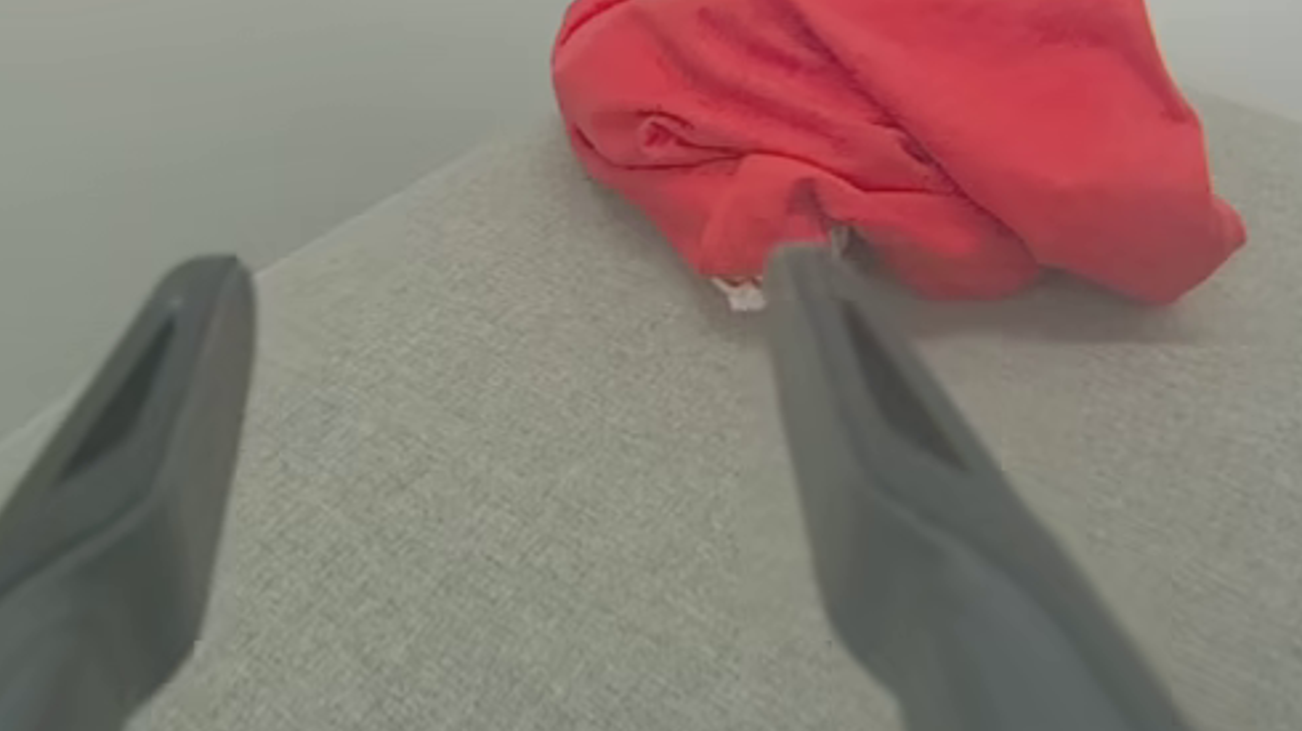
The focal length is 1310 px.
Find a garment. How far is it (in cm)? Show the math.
Pixel: (910, 120)
Opposite edges: (578, 156), (1199, 122)
Span in the image = √((1199 - 578)² + (156 - 122)²) = 622 px
Physical span ≈ 16.8 cm
Distance = focal length × physical span / span in the image = 1310 × 16.8 / 622 = 35.4 cm
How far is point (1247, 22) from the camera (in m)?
0.71
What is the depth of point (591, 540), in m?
0.30
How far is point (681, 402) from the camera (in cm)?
33.5
